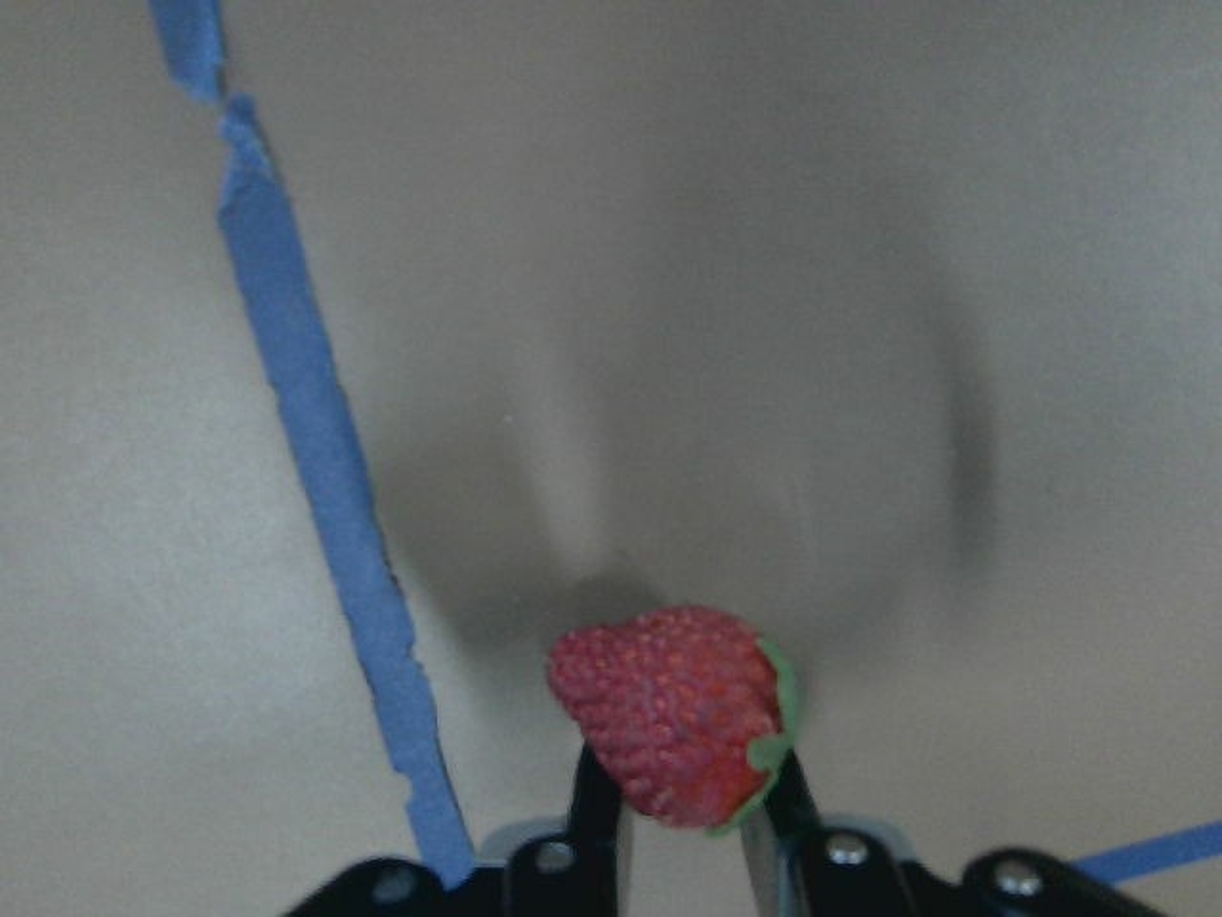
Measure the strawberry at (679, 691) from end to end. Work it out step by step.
Real span ~ 3.3 cm
Edge pixels: (632, 620), (755, 806)
Span in the image = sqrt((755 - 632)**2 + (806 - 620)**2) = 223 px
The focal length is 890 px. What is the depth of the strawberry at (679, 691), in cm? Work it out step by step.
Depth = focal length * real span / span in the image = 890 * 3.3 / 223 = 13.2 cm
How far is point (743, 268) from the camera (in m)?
0.13
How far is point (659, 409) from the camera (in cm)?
13.4
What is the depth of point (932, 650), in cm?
15.6
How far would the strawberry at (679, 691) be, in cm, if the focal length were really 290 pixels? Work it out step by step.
Depth = focal length * real span / span in the image = 290 * 3.3 / 223 = 4.3 cm
